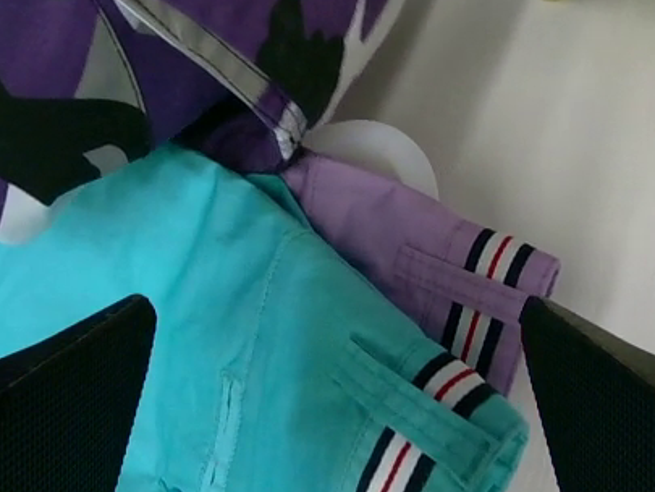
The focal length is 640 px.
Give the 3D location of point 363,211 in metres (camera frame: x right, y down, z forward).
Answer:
(0.014, -0.014, 0.246)

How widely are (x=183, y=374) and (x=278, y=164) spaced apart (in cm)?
9.5

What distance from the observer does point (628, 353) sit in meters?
0.106

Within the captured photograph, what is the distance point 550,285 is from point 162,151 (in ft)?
0.540

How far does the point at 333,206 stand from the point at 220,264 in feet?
0.166

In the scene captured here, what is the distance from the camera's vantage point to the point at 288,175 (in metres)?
0.267

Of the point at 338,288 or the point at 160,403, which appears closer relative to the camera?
the point at 338,288

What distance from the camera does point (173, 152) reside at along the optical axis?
10.51 inches

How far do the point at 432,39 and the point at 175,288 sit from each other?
0.748ft

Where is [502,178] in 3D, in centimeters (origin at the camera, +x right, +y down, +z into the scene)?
(9.9, -3.8, 35.4)

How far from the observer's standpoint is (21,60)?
196mm

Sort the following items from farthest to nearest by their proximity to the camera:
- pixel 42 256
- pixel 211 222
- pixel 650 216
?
pixel 650 216 → pixel 42 256 → pixel 211 222

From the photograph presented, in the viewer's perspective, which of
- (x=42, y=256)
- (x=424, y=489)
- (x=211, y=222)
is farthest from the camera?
(x=42, y=256)

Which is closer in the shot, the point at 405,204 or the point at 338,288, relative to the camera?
the point at 338,288

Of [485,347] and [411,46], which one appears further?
[411,46]

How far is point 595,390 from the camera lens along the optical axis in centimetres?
10.7

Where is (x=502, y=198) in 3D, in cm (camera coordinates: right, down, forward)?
(9.8, -2.7, 35.2)

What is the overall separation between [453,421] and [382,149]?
142 millimetres

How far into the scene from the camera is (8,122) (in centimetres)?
20.3

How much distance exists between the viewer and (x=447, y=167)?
1.208 feet

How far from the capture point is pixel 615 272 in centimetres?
32.2

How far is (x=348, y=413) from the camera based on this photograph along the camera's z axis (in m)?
0.184

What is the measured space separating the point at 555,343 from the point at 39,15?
6.86 inches
